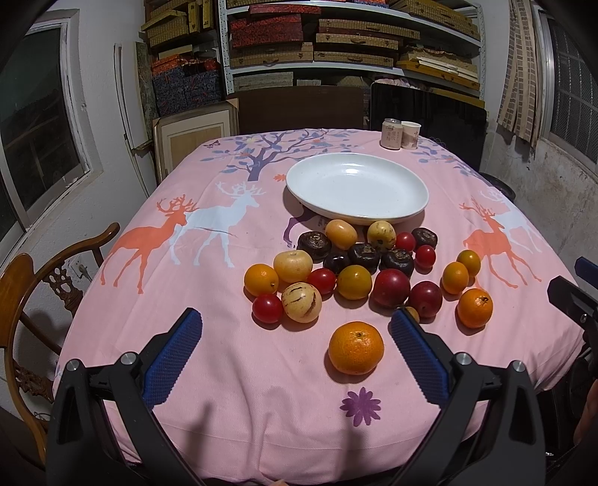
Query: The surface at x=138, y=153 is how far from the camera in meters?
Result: 1.249 m.
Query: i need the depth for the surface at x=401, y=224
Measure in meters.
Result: 0.338 m.
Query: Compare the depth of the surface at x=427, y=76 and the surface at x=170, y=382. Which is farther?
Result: The surface at x=427, y=76.
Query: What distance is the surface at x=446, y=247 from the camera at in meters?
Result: 0.292 m.
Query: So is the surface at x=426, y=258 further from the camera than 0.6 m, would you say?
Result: No.
